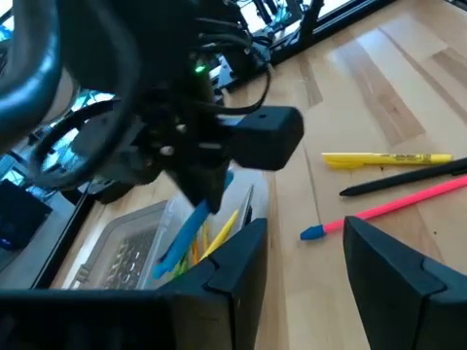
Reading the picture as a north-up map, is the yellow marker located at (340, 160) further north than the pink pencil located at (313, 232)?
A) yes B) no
A)
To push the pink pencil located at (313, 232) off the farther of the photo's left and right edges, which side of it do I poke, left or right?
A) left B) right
B)
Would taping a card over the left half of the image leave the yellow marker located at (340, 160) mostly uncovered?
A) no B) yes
B)
